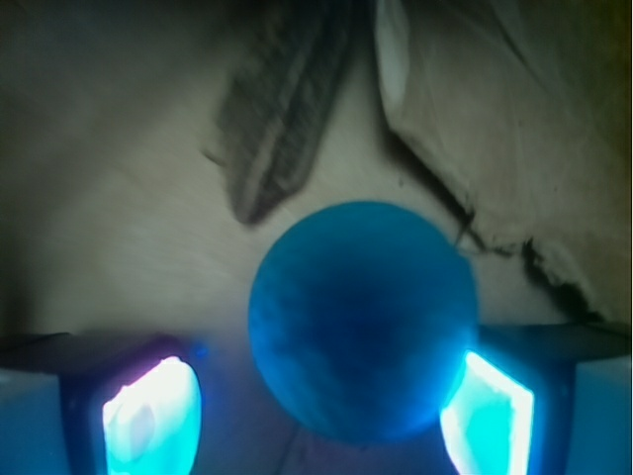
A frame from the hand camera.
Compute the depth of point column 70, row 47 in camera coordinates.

About 0.064 metres from the camera.

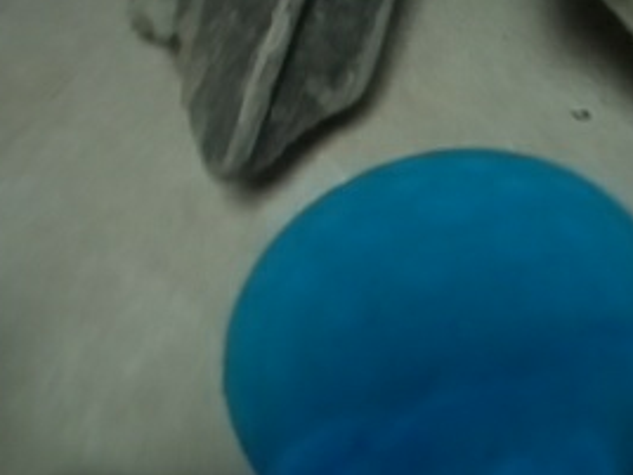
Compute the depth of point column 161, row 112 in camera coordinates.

About 0.080 metres from the camera.

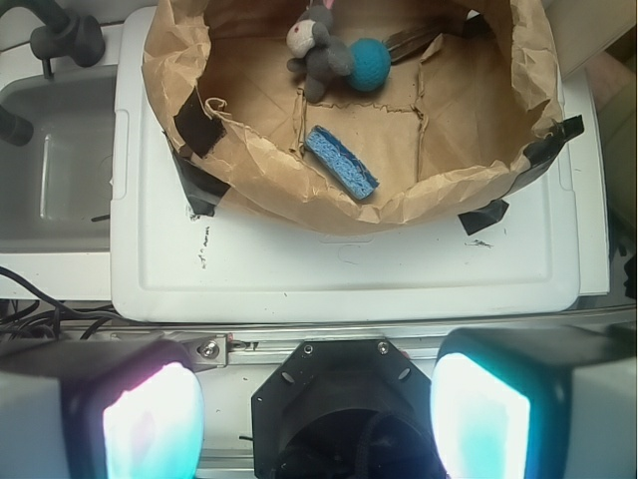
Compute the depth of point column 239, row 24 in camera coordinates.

About 0.282 metres from the camera.

